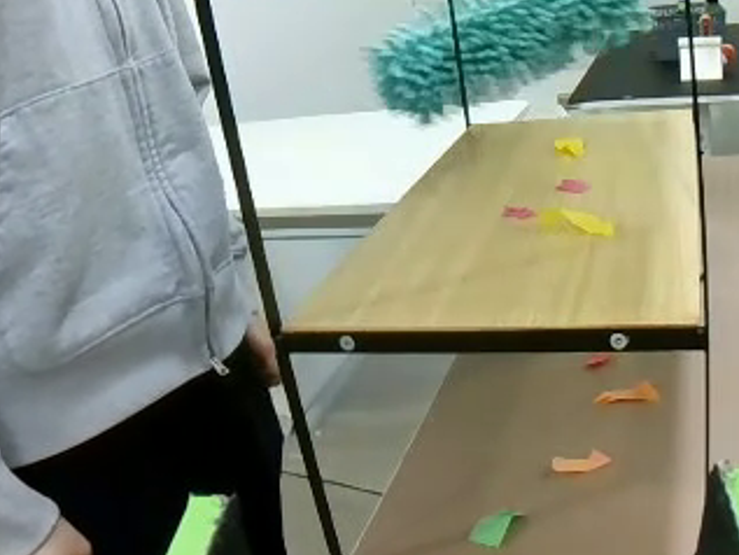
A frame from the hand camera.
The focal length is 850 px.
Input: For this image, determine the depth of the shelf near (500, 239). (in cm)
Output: It's 46.3 centimeters away.
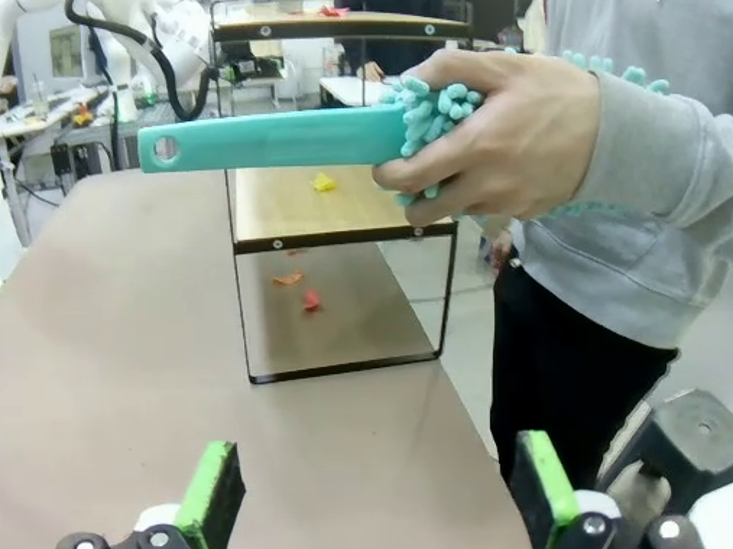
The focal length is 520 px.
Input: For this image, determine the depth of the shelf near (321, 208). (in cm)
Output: It's 50.2 centimeters away.
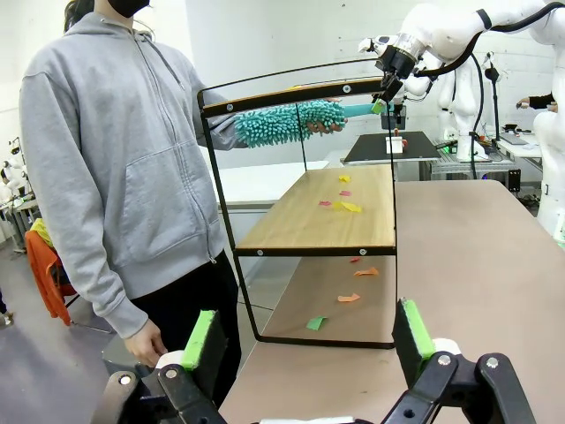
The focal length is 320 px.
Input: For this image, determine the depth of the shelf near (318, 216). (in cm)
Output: It's 45.6 centimeters away.
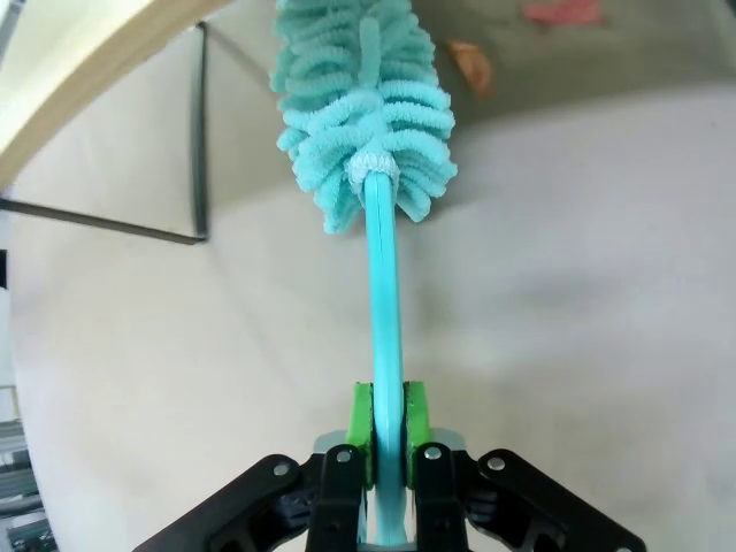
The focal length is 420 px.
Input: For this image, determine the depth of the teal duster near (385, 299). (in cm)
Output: It's 13.4 centimeters away.
